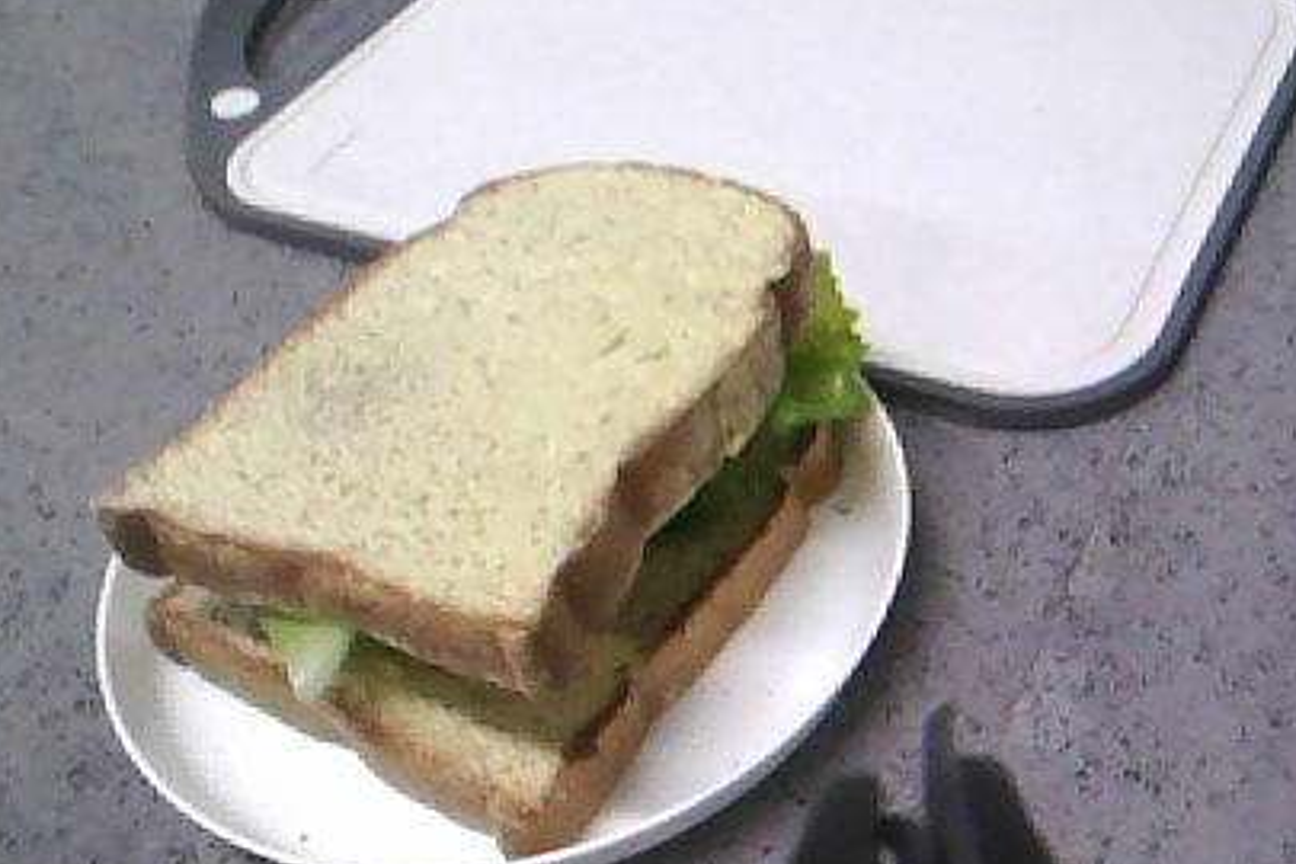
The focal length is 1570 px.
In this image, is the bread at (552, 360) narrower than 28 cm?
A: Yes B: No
A

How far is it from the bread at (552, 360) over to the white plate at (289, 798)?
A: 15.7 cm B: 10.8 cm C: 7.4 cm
B

